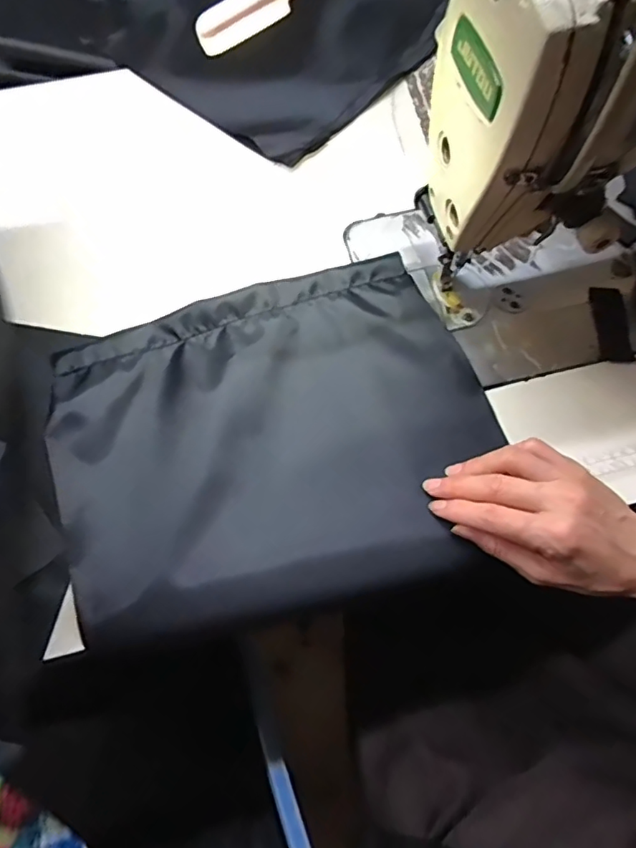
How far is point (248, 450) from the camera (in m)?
0.386
